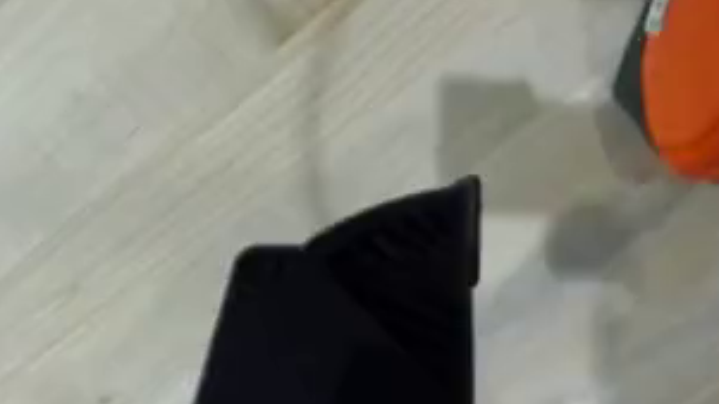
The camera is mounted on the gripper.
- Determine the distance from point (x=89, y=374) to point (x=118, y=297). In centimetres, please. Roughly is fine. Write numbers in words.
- four centimetres
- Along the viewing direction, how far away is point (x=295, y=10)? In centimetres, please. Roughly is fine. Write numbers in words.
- thirty-eight centimetres
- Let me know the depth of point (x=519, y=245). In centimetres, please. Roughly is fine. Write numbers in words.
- thirty-seven centimetres
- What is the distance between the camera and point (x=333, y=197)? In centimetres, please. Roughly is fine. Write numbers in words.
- thirty-nine centimetres
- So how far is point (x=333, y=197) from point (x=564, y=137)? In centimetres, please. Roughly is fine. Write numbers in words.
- eleven centimetres
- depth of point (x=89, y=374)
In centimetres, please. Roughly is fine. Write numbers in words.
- forty-four centimetres
